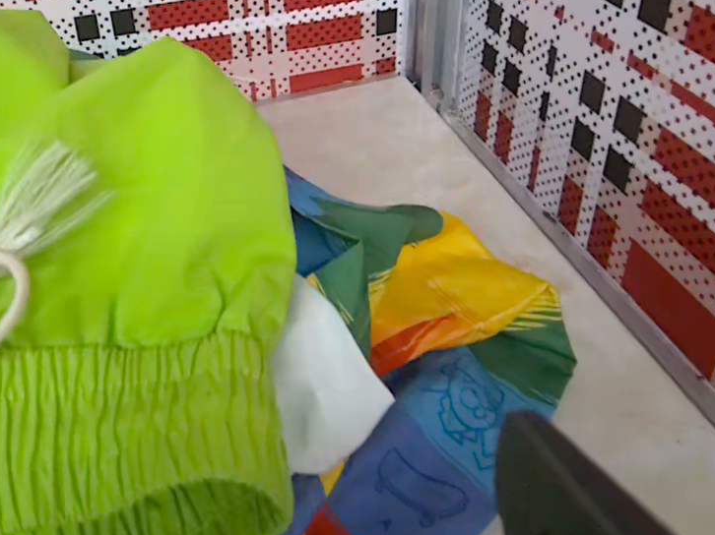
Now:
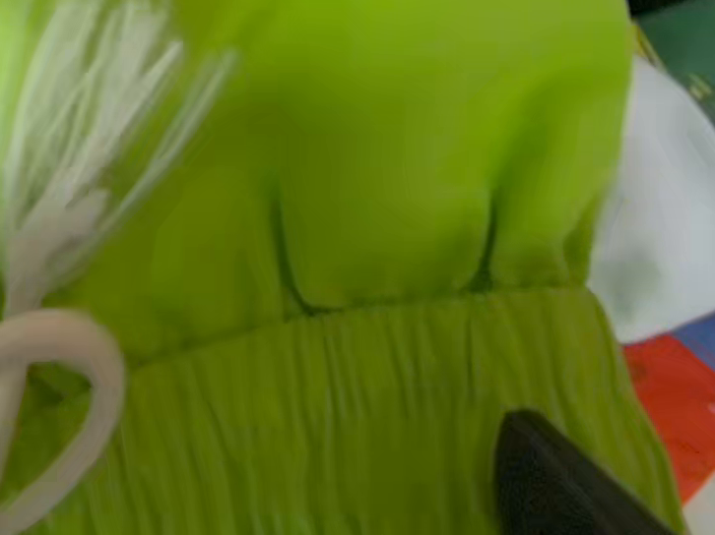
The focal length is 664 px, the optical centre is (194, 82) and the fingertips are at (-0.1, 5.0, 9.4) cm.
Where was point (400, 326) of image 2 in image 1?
[163, 354]
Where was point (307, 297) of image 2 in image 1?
[117, 340]
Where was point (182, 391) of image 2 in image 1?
[40, 368]
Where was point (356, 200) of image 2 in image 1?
[153, 295]
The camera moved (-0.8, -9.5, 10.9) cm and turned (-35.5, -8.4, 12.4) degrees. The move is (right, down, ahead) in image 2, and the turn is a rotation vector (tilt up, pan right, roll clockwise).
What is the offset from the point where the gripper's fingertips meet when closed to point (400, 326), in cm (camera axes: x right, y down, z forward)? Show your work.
Same point in image 1: (163, 354)
Lens distortion: small
With the camera's turn undone = (163, 354) rotated by (35.5, 8.4, -12.4) degrees = (274, -82)
Shift in y = -82 - 326 = -408 px
Pixels from centre = -82 - 82 = -164 px
Depth = (focal length * move down - pixels from centre * move ahead) / shift = (664 * (-9.5) - (-164) * 10.9) / (-408) = (-6308 - (-1787.6)) / (-408) = -4520.4 / (-408) = 11.1 cm
Right of the camera: about 3.4 cm
Down from the camera: about 3.8 cm
Offset = (right, down, depth) - fingertips = (3.4, 3.8, 11.1) - (-0.1, 5.0, 9.4) = (3.5, -1.2, 1.7) cm
Between the fingers? no
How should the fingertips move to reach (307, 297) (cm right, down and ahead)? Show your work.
Same point in image 1: (117, 340)
Lens distortion: small
With the camera's turn undone = (117, 340) rotated by (35.5, 8.4, -12.4) degrees = (228, -85)
Shift in y = -85 - 297 = -382 px
Pixels from centre = -85 - 82 = -167 px
Depth = (focal length * move down - pixels from centre * move ahead) / shift = (664 * (-9.5) - (-167) * 10.9) / (-382) = (-6308 - (-1820.3)) / (-382) = -4487.7 / (-382) = 11.7 cm
Right of the camera: about 2.0 cm
Down from the camera: about 3.6 cm
Offset = (right, down, depth) - fingertips = (2.0, 3.6, 11.7) - (-0.1, 5.0, 9.4) = (2.1, -1.4, 2.3) cm
Between the fingers? no
